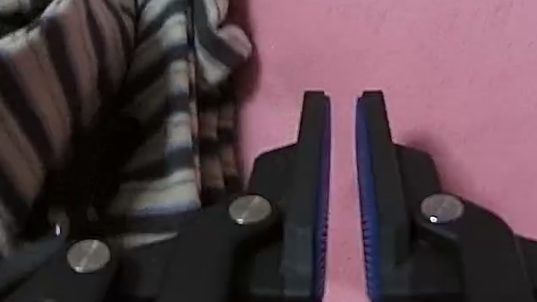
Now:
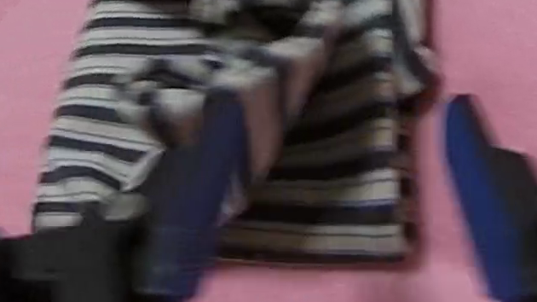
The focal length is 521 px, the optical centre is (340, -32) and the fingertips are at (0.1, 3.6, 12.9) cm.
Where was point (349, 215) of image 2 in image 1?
[153, 224]
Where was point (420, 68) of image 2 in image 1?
[225, 51]
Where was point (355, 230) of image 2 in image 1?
[155, 238]
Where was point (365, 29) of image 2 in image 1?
[164, 18]
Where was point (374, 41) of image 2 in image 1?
[171, 29]
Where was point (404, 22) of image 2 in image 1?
[204, 3]
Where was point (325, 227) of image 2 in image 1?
[128, 238]
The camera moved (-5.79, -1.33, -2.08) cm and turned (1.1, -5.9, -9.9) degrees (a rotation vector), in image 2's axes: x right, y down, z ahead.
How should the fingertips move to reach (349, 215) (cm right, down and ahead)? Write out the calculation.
Match in image 1: (153, 224)
Lens distortion: too large to triangulate
Depth ≈ 17.1 cm
Right of the camera ≈ 0.3 cm
Down from the camera ≈ 8.8 cm
Offset = (right, down, depth) − fingertips = (0.3, 8.8, 17.1) − (0.1, 3.6, 12.9) = (0.2, 5.2, 4.2) cm
If I closed now, would that point be between the fingertips? no
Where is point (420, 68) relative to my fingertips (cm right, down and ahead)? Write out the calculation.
Match in image 1: (225, 51)
Lens distortion: small
With the camera's turn undone = (225, 51) rotated by (-1.1, 5.9, 9.9) degrees = (267, 43)
Parallax in x = 267 − 420 = -153 px
Pixels from centre = 267 − 340 = -73 px
Depth = (focal length × move right − pixels from centre × move ahead) ÷ parallax = (521 × (-5.79) − (-73) × (-2.08)) ÷ (-153) = (-3016.59 − 151.84) ÷ (-153) = -3168.43 ÷ (-153) = 20.7 cm
Right of the camera = (x − centre x) × depth ÷ focal length = (420 − 340) × 20.7 ÷ 521 = 3.2 cm
Down from the camera = (y − centre y) × depth ÷ focal length = (68 − (-32)) × 20.7 ÷ 521 = 4.0 cm
Offset = (right, down, depth) − fingertips = (3.2, 4.0, 20.7) − (0.1, 3.6, 12.9) = (3.1, 0.4, 7.8) cm
If I closed now, would that point be between the fingertips? no
